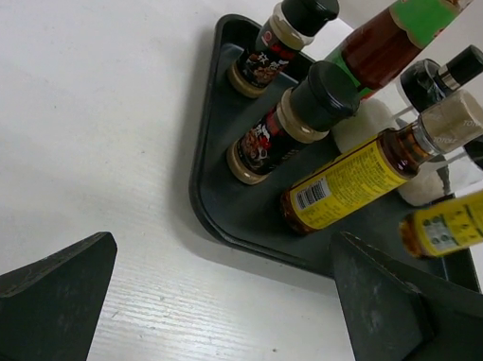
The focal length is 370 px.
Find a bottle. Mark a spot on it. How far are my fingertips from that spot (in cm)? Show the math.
Where the fingertips would meet: pixel (220, 241), depth: about 14.9 cm
Bottle: pixel (310, 6), depth: about 26.6 cm
Ahead = object depth - fingertip depth = 26.6 - 14.9 = 11.7 cm
Right of the fingertips: about 6.1 cm
Down from the fingertips: about -15.8 cm
Straight-line distance = sqrt(ahead^2 + right^2 + down^2) = sqrt(11.7^2 + 6.1^2 + (-15.8)^2) = 20.6 cm
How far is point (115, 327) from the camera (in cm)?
20.1
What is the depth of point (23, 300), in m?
0.09
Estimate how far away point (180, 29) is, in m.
0.33
